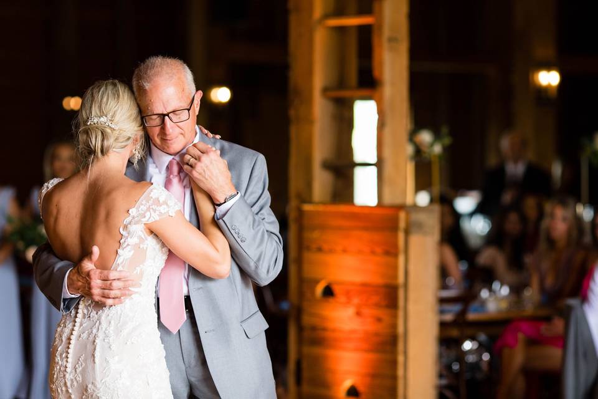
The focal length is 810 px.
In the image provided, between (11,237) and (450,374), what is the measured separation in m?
3.18

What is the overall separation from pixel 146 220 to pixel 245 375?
0.64 metres

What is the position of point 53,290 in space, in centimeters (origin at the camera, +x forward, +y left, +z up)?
(249, 75, -28)

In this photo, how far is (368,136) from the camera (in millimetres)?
7816

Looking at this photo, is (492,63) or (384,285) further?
(492,63)

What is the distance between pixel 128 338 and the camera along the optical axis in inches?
92.9

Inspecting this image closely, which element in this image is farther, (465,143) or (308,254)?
(465,143)

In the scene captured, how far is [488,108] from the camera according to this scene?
12.1 m

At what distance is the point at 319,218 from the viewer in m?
4.46

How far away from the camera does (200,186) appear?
7.89 ft

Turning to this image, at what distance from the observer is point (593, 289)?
4625 mm

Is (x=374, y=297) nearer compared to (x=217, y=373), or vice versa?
(x=217, y=373)

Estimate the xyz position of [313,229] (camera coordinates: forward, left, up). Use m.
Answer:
(4.48, -0.08, -0.16)

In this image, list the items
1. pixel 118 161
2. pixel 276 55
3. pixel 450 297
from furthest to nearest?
pixel 276 55, pixel 450 297, pixel 118 161

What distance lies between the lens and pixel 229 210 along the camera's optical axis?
7.89ft

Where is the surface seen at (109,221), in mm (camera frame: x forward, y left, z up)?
(2330, 545, -64)

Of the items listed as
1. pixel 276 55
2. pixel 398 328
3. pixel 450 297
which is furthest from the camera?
pixel 276 55

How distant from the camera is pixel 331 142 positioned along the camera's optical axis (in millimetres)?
4672

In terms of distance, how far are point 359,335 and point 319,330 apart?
0.24 meters

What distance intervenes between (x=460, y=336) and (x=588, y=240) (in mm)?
1290

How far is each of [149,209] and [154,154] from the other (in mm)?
370

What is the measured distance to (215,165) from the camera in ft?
7.84

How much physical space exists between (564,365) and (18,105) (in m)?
7.69
